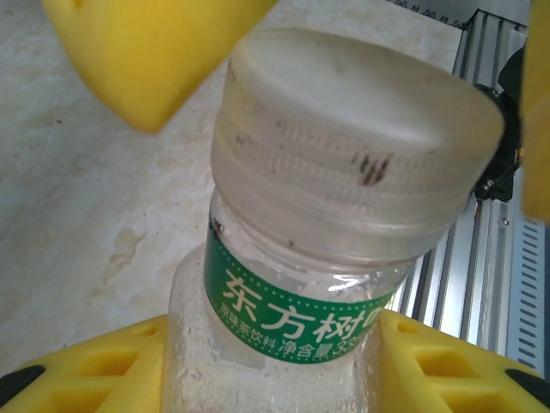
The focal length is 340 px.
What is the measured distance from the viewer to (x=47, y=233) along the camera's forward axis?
1.117 feet

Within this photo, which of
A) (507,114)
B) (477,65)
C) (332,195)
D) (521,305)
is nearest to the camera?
(332,195)

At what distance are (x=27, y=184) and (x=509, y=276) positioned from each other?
0.544m

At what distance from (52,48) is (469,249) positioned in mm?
592

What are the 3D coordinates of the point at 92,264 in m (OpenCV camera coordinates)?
(-0.175, 0.055, 0.332)

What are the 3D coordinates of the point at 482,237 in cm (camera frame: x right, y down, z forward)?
(25.4, 3.4, 39.9)

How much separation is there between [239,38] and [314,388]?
0.074 m

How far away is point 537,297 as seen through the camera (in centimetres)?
37.4

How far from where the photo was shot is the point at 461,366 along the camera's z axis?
6.8 cm

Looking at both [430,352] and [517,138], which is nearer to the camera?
[430,352]

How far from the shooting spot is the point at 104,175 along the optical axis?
378 millimetres

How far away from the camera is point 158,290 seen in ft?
1.078

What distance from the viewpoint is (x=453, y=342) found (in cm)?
7.4

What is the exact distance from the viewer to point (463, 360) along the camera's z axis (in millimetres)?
68

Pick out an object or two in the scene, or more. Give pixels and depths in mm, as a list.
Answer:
- white screw cap (335, 163): 50 mm

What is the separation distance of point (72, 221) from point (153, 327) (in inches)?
12.62

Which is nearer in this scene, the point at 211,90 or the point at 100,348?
the point at 100,348

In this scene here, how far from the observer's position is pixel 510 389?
5.8 centimetres
